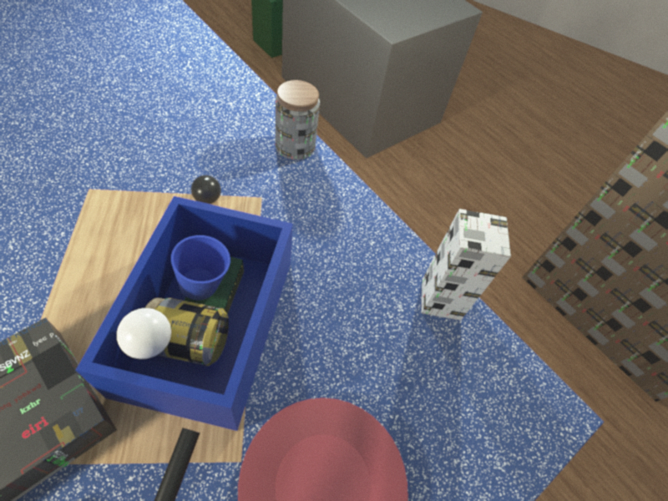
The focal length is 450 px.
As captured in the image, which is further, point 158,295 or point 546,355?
point 546,355

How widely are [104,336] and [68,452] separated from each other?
157 millimetres

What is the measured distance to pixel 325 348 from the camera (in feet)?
2.423

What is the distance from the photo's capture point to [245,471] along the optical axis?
1.995 feet

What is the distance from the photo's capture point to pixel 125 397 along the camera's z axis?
62.2 cm

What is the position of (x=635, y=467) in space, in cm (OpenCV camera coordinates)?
(104.3, 75.1, 155.6)

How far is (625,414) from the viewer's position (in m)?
1.660

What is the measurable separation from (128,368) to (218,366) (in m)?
0.133

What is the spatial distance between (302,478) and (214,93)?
2.823 feet

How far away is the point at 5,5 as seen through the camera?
118.2cm

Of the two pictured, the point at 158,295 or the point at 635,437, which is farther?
the point at 635,437

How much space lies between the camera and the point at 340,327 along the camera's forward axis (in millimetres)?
763

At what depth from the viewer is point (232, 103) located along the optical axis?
3.472ft

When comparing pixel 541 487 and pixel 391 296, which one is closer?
pixel 541 487

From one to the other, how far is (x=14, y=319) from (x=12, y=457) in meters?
0.241

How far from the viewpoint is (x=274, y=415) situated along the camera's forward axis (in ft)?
2.141

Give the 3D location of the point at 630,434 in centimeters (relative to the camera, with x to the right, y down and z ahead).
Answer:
(106.7, 66.4, 161.9)
